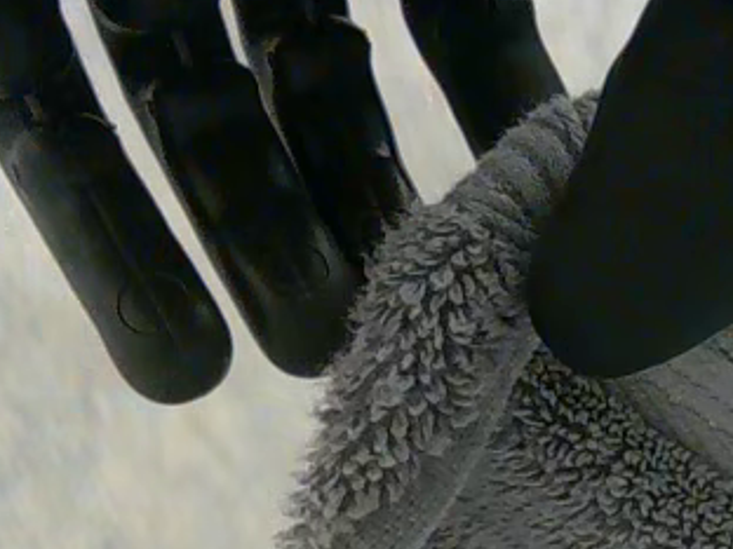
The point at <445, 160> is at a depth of 0.716 meters.
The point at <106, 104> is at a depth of 0.651 meters.
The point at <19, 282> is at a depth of 0.624 meters.
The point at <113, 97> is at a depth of 0.650 meters.
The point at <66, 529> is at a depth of 0.623 meters.
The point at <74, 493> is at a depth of 0.626 meters.
